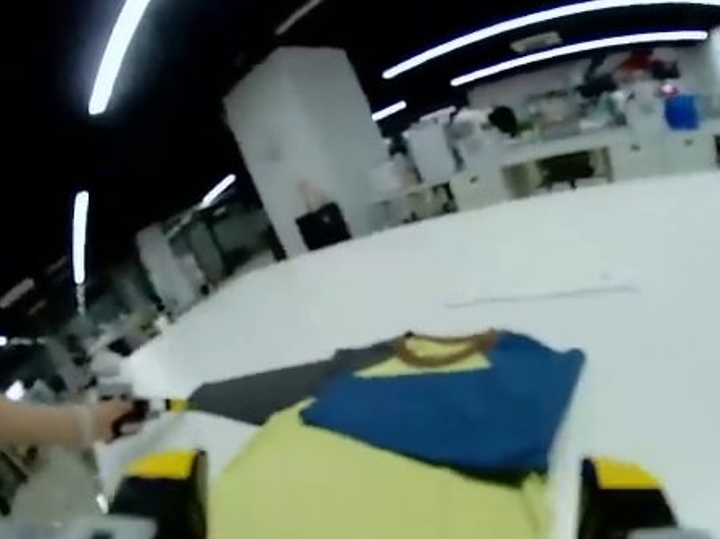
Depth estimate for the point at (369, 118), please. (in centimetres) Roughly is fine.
It's about 336 centimetres away.
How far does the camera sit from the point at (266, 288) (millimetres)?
1267 millimetres, roughly.
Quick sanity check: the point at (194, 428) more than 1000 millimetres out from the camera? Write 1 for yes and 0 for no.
0
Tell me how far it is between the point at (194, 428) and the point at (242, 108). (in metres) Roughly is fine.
approx 3.34 metres
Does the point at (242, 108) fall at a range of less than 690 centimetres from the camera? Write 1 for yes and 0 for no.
1
